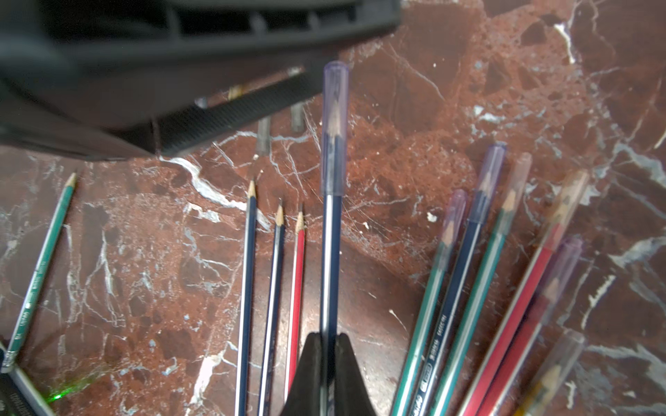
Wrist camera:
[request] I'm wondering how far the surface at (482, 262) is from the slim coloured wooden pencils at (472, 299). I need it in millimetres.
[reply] 21 mm.
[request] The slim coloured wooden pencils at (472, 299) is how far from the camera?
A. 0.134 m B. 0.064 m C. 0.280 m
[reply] A
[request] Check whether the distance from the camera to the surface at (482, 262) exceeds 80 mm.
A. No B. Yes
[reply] B
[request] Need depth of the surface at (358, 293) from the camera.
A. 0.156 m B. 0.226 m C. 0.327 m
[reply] A
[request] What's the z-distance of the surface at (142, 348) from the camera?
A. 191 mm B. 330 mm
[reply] A
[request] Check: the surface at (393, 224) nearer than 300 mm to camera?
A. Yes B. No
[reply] A
